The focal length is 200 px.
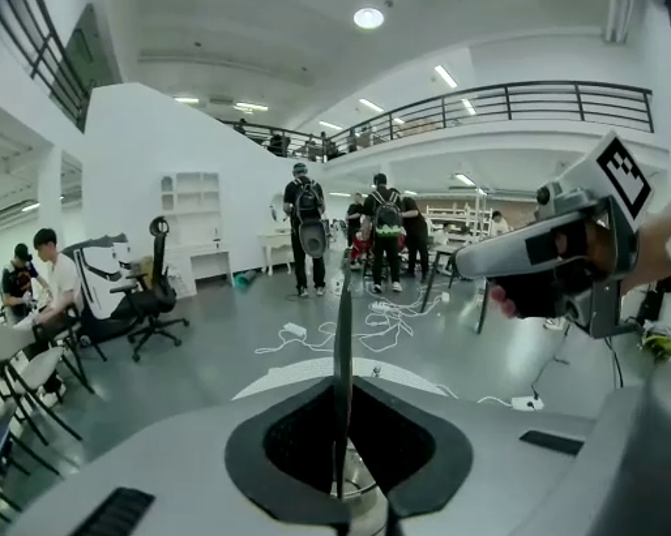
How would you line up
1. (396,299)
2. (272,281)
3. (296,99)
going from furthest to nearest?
(296,99), (272,281), (396,299)

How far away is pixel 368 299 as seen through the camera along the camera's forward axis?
9.922 ft

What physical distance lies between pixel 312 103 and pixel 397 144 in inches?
214.72

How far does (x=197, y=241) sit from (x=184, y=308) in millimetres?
1469

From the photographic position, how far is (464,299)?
2.801m

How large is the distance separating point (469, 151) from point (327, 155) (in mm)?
5433

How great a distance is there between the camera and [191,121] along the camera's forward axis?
3.007 m

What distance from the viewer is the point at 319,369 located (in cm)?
50.6

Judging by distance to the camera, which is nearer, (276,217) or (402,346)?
(402,346)

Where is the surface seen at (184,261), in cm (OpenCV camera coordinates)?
(-272.9, -14.9, 311.1)

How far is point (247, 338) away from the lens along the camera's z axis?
2030mm

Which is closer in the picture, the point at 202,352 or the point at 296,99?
the point at 202,352

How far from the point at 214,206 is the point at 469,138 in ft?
18.497

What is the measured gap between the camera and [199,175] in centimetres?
333.7

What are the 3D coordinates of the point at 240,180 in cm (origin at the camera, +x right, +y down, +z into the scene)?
(-209.4, -195.7, 400.8)

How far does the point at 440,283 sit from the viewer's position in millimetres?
3561

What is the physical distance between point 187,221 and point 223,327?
2520 mm

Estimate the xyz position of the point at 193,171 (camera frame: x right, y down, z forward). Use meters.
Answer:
(-2.772, -1.927, 3.242)

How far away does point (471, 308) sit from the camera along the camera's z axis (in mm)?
2483

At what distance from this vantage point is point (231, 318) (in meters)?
2.444

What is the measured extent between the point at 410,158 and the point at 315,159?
4165 millimetres

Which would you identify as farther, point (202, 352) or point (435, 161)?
point (435, 161)

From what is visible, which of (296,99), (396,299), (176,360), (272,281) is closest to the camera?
(176,360)
